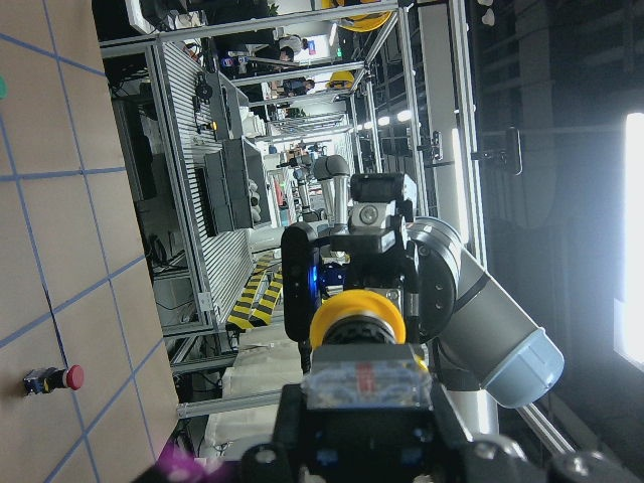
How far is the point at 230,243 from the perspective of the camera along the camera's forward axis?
2576 millimetres

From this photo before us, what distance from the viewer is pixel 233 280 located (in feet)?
8.171

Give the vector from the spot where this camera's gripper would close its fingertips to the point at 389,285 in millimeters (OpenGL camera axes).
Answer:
(23, 35, -91)

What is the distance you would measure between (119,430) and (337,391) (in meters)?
1.045

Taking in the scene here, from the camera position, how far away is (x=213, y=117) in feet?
8.134

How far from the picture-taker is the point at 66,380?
72.7 centimetres

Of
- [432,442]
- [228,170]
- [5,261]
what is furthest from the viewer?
[228,170]

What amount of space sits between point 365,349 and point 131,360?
1.109 m

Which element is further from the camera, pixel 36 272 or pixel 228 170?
pixel 228 170

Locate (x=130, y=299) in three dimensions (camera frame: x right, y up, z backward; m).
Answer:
(-0.484, -0.139, -1.163)

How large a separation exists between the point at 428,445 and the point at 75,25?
126.4 centimetres

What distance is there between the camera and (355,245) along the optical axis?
20.7cm

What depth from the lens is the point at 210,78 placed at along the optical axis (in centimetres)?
244.5

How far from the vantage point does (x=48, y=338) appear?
0.809m

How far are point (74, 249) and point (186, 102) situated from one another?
1.299m

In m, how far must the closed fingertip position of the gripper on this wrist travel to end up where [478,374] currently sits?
0.297

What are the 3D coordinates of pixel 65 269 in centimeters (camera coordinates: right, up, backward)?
(-49.6, -4.9, -89.4)

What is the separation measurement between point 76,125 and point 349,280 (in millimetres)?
972

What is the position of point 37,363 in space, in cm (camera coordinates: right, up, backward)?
(-47.6, -20.0, -77.2)

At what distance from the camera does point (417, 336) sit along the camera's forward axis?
10.52 inches

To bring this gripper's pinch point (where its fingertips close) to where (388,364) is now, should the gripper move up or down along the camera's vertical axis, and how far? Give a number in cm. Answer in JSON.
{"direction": "up", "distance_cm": 2.0}

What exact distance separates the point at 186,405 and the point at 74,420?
54.9 cm

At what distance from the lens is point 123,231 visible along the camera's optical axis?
1180mm

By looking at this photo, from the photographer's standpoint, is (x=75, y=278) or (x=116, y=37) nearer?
(x=75, y=278)

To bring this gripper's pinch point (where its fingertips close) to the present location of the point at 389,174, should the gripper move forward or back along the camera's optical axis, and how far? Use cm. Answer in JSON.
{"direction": "forward", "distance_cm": 6.8}

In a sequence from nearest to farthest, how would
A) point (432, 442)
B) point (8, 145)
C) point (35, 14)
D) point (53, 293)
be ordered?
point (432, 442)
point (8, 145)
point (53, 293)
point (35, 14)

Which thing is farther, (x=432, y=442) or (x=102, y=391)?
(x=102, y=391)
